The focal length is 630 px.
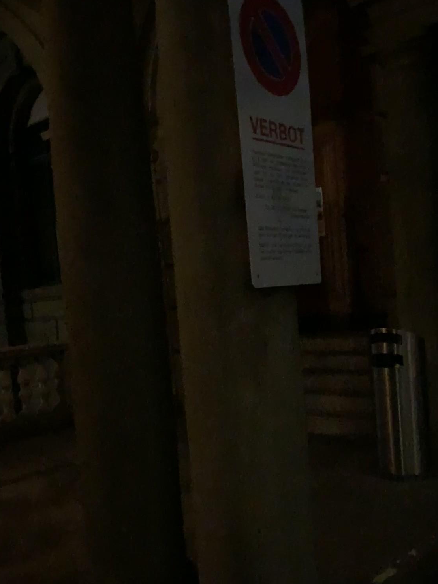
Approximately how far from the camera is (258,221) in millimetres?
1960

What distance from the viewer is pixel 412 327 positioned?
476cm

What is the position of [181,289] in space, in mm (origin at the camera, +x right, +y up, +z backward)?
(-125, 10, -2116)

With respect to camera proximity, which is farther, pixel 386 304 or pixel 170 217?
pixel 386 304

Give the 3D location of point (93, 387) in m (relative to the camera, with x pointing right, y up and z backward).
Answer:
(-0.50, -0.37, -2.47)

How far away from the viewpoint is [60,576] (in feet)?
10.2

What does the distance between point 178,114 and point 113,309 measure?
0.82 m

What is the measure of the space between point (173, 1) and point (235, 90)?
1.17 feet

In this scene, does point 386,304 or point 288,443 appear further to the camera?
point 386,304

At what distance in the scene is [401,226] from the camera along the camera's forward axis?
4752mm

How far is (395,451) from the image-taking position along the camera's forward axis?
14.1ft

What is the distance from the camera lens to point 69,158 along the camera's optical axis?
97.9 inches

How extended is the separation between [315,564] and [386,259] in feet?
9.97

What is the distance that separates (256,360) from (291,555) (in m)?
0.65

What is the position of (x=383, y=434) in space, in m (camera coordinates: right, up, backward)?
(1.14, -0.99, -4.32)

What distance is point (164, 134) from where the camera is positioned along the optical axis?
2.10 meters

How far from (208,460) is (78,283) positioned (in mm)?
905

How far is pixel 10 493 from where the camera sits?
4491 millimetres

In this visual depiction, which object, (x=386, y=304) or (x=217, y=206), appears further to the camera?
(x=386, y=304)

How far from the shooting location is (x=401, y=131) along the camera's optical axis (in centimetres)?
475

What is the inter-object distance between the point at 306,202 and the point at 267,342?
0.50 metres
